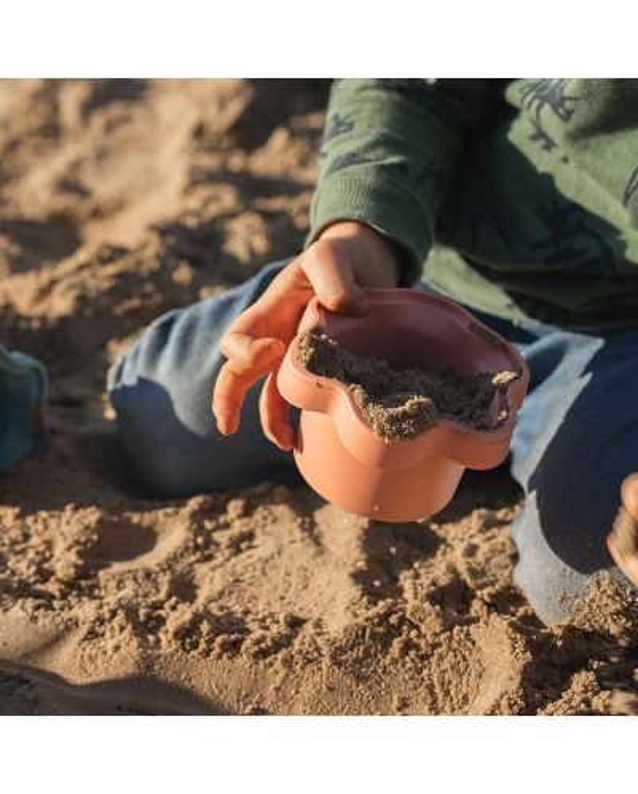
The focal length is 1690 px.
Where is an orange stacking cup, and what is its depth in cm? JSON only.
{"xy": [358, 444], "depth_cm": 57.7}
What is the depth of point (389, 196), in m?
0.69
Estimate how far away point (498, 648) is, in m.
0.64
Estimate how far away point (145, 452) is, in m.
0.76
